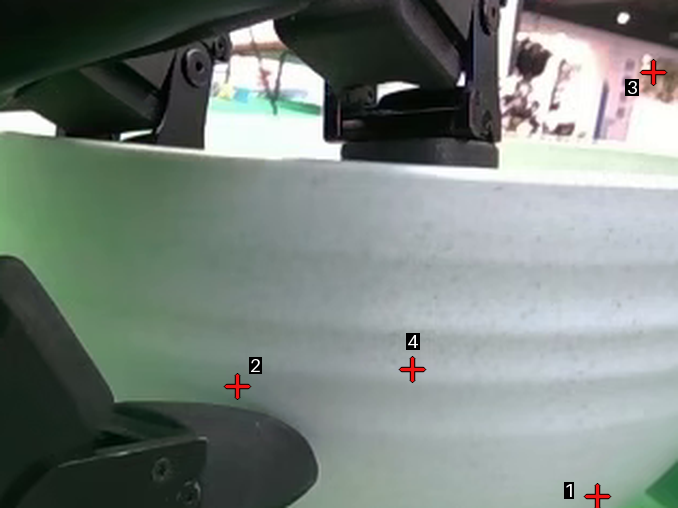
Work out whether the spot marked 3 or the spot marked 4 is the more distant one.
The spot marked 3

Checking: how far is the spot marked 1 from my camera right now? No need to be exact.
Approx. 125 mm

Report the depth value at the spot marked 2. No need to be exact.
Approx. 106 mm

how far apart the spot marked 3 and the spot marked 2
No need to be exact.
Approx. 6206 mm

